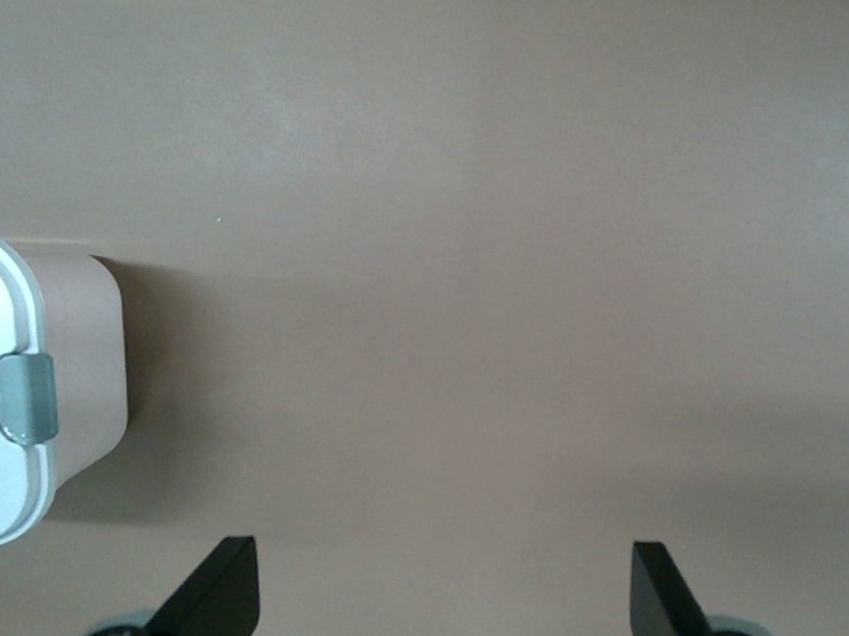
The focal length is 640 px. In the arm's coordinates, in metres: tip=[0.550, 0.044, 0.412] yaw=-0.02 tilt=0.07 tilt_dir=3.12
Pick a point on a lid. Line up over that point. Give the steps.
Lid: pixel (7, 365)
Spot straight below the gripper: (508, 339)
Gap right in the picture ≈ -0.313 m
Gap up in the picture ≈ 0.010 m (as if seen from straight overhead; perspective puts the point's pixel below the landing spot)
Picture right, in the arm's axes = (cos(yaw), sin(yaw)) = (cos(-0.02), sin(-0.02)) = (1.000, -0.020)
Picture up, in the arm's axes = (-sin(yaw), cos(yaw)) = (0.020, 1.000)
Move = gap right × picture right + gap up × picture up = -0.313 × (1.000, -0.020) + 0.010 × (0.020, 1.000) = (-0.313, 0.016) m
Goal = tip + move = (0.550, 0.044) + (-0.313, 0.016) = (0.237, 0.060) m
Distance to move = √((-0.313)² + 0.016²) = 0.313 m
Already lined up (within 0.02 m)? 0.313 ≥ 0.02, so no
